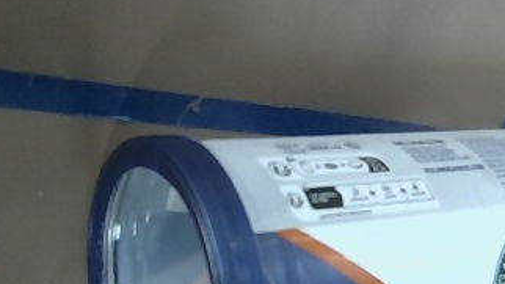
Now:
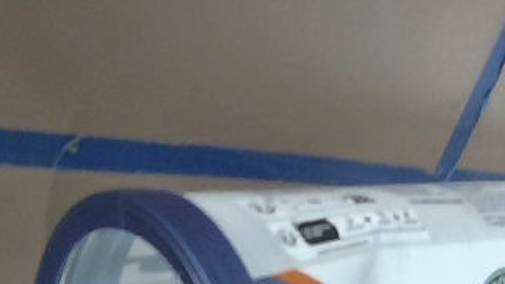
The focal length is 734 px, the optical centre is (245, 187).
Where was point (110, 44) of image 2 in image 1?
[235, 13]
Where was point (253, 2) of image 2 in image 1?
out of view
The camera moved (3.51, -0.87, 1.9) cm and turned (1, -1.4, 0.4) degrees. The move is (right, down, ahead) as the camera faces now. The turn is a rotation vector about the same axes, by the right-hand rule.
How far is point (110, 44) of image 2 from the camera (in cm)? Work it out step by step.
Match in image 1: (235, 13)
Lens distortion: small
With the camera's turn undone = (235, 13) rotated by (-1, 1.4, -0.4) degrees = (252, 26)
Shift in x = 252 - 110 = 142 px
Pixels from centre = 252 - 245 = 7 px
Depth = (focal length * move right - pixels from centre * move ahead) / shift = (734 * 3.51 - 7 * 1.9) / 142 = (2576.34 - 13.3) / 142 = 2563.04 / 142 = 18.0 cm
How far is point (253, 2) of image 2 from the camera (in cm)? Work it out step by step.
Match in image 1: out of view, so can't triangulate
Depth ~ 19.2 cm
